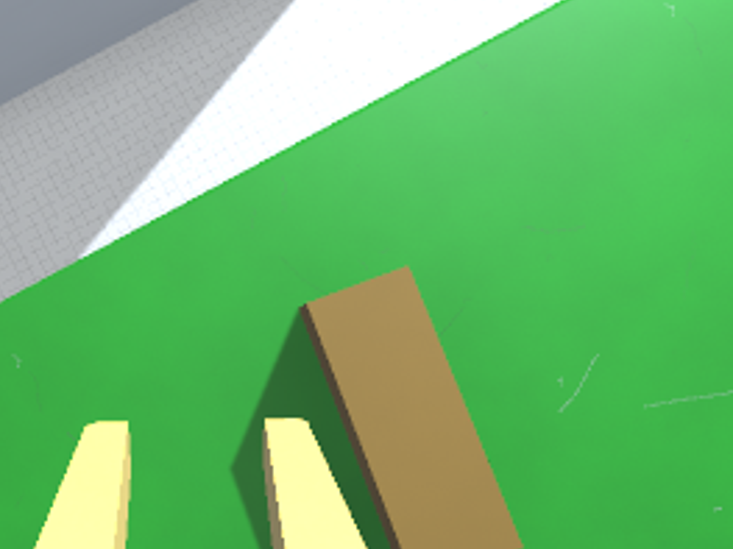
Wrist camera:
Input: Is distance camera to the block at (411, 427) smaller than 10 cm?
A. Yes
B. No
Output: B
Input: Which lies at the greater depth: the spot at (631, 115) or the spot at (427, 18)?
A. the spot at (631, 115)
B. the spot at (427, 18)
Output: B
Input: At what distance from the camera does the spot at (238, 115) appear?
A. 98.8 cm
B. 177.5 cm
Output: A
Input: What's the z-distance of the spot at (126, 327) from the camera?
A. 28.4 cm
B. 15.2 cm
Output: A
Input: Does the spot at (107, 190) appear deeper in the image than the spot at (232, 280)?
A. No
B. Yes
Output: B
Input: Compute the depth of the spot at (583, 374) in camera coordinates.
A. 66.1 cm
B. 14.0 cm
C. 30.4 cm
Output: C
